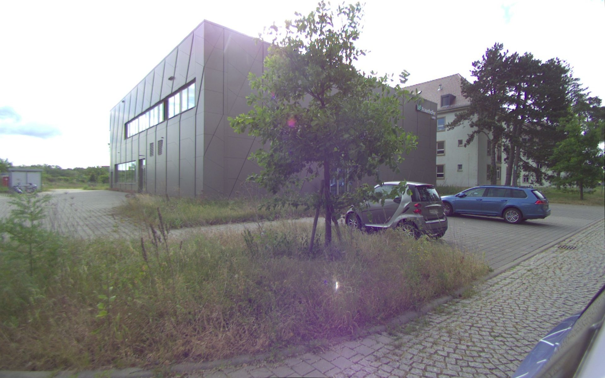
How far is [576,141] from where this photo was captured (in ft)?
89.9

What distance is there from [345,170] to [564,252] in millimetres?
5625

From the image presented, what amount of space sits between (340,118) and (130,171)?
3166 centimetres

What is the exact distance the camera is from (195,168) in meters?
18.5

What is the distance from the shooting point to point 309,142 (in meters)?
5.41

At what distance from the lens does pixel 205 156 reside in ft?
57.8

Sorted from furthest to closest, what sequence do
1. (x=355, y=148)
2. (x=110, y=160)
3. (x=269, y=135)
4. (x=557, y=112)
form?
(x=110, y=160) > (x=557, y=112) > (x=269, y=135) > (x=355, y=148)

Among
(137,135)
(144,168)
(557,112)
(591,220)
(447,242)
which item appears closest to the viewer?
(447,242)

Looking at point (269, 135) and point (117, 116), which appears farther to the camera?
point (117, 116)

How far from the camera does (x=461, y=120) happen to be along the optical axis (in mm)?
44465

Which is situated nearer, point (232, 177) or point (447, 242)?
point (447, 242)

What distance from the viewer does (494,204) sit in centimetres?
1298

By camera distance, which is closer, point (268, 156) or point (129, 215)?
point (268, 156)

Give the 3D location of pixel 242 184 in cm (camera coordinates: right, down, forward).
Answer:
(-110, -1, 612)

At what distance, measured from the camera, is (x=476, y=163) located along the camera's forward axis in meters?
43.0

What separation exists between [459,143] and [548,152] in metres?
11.8

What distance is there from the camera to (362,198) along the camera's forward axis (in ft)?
18.7

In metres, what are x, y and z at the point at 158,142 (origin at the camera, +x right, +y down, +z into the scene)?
(-10.75, -3.14, 24.01)

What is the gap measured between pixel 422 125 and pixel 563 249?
2699 cm

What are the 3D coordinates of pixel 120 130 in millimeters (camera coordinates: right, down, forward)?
(-19617, -5851, 34404)

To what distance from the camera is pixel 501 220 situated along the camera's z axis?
13.0 meters

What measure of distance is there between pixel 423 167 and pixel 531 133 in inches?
612

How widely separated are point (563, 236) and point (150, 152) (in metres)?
26.2
